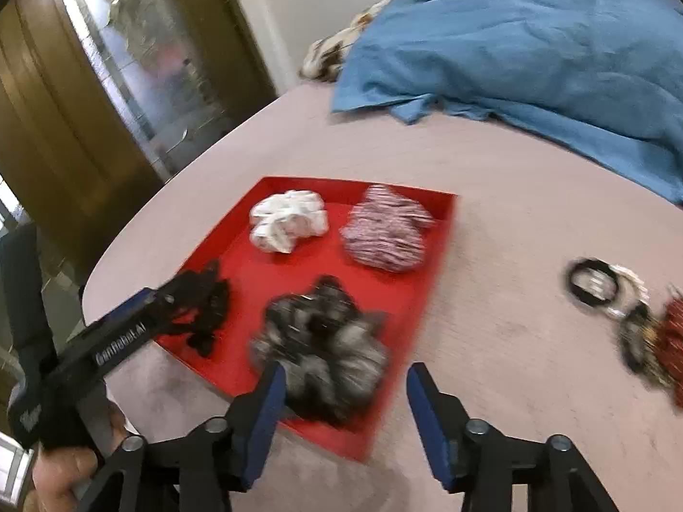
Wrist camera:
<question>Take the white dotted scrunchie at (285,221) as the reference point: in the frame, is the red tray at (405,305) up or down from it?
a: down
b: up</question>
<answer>a</answer>
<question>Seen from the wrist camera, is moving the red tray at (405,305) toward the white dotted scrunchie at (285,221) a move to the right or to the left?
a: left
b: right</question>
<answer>a</answer>
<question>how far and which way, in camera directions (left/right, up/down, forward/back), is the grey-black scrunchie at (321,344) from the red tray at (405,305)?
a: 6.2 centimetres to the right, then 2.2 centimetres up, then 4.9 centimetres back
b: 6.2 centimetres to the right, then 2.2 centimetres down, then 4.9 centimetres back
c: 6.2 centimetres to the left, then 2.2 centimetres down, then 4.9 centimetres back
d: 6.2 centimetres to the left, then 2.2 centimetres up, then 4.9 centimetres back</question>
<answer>c</answer>
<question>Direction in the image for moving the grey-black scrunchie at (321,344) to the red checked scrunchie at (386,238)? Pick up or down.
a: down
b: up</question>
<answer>b</answer>
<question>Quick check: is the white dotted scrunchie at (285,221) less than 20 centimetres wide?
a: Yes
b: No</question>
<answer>a</answer>
